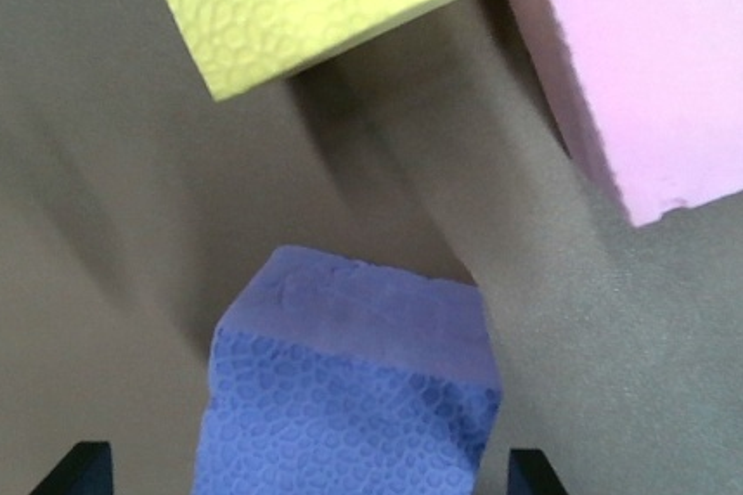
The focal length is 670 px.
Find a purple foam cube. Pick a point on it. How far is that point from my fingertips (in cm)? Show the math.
Where the fingertips would meet: pixel (311, 482), depth ≈ 16.4 cm
Purple foam cube: pixel (345, 456), depth ≈ 14.0 cm
Forward = object depth - fingertip depth = 14.0 - 16.4 = -2.4 cm
Right of the fingertips ≈ 0.9 cm
Down from the fingertips ≈ -1.5 cm
Distance = √(forward² + right² + down²) = √((-2.4)² + 0.9² + (-1.5)²) = 3.0 cm
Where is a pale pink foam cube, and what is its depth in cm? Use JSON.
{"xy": [721, 14], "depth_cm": 11.0}
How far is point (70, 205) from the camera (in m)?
0.197
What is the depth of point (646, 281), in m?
0.184
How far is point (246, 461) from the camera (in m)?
0.143
